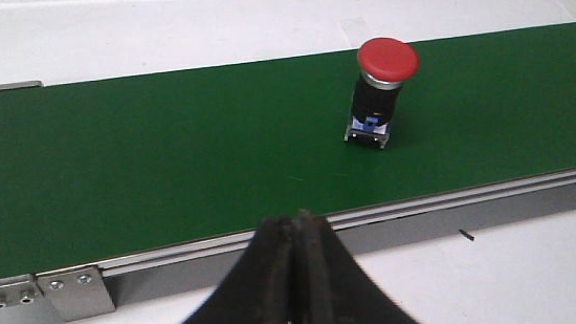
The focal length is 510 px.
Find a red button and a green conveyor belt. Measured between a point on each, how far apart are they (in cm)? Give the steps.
Red button: at (388, 59), depth ≈ 30.9 cm
Green conveyor belt: at (83, 172), depth ≈ 33.7 cm
Gap across the image ≈ 20.6 cm
Depth gap = 33.7 − 30.9 = 2.8 cm
Distance = √(gap across the image² + depth gap²) = √(20.6² + 2.8²) = 20.8 cm
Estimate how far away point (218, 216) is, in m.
0.325
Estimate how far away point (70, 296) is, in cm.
31.6
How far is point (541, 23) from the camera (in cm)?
59.3
